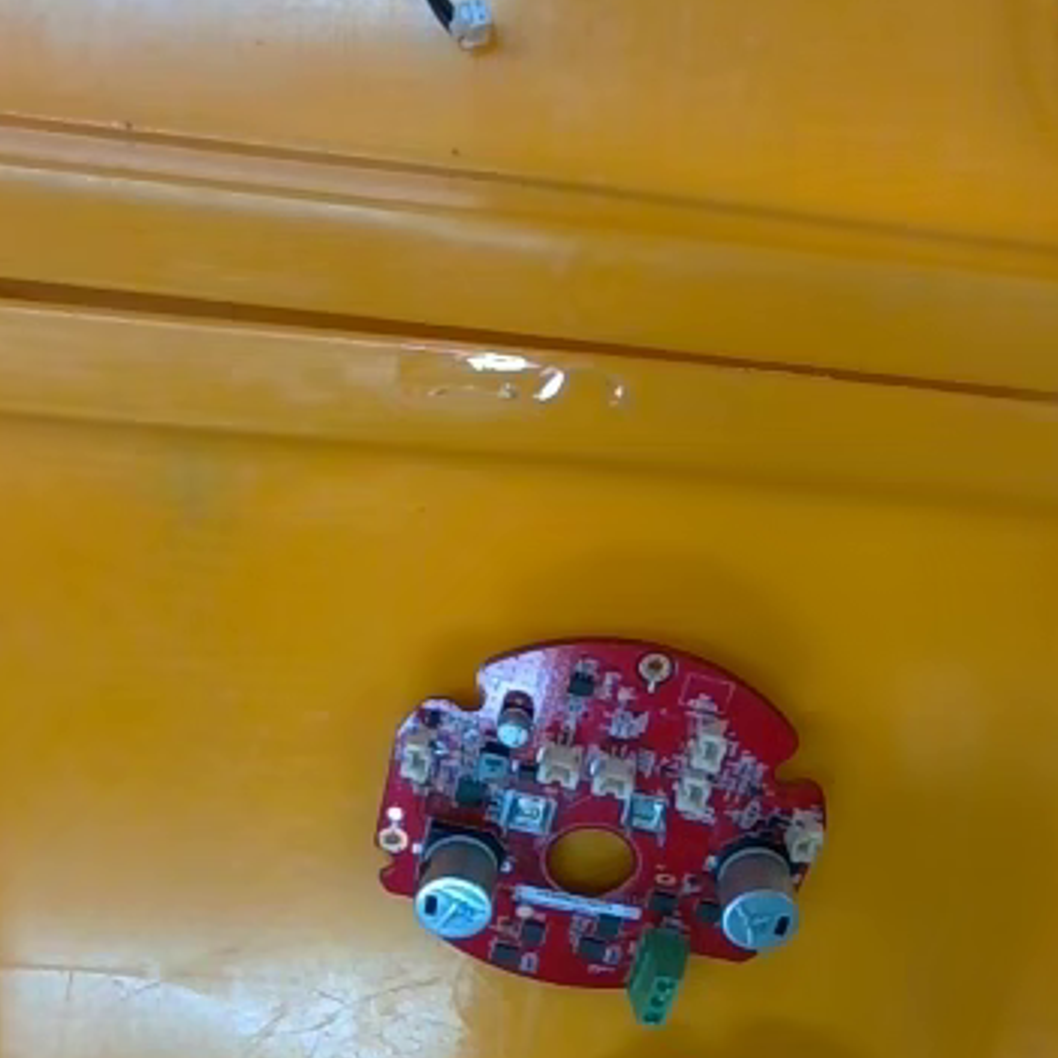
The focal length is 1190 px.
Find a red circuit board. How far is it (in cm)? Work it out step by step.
Position in the image: (637, 743)
Endpoints: (381, 813), (824, 813)
Apparent size = 824 - 381 = 443 px
True size: about 9.3 cm
Depth = focal length * true size / apparent size = 1190 * 9.3 / 443 = 25.0 cm
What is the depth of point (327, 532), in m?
0.233
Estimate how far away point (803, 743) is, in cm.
25.6
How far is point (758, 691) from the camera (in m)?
0.250
